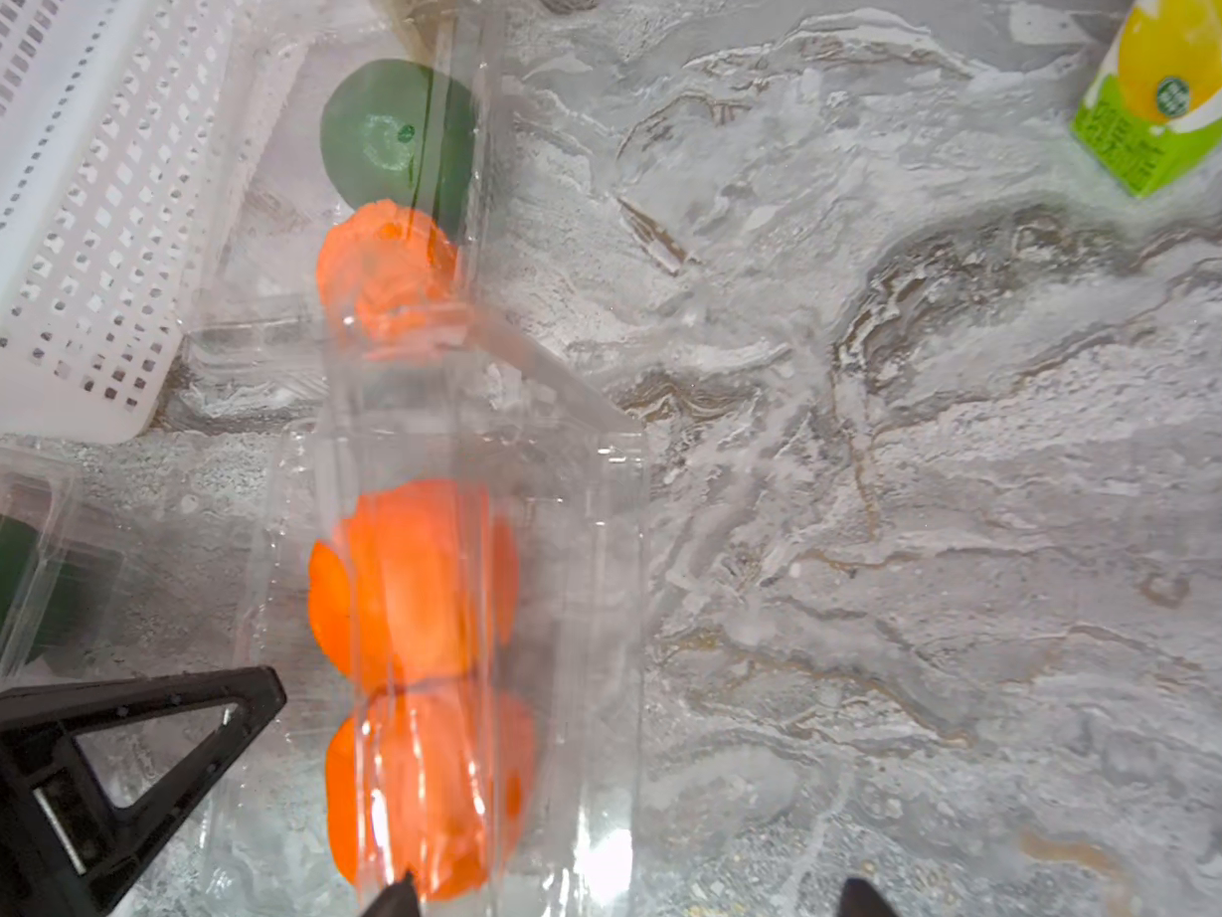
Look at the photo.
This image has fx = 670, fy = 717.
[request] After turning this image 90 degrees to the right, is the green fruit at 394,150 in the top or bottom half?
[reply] Top
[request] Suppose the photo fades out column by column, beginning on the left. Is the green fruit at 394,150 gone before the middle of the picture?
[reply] Yes
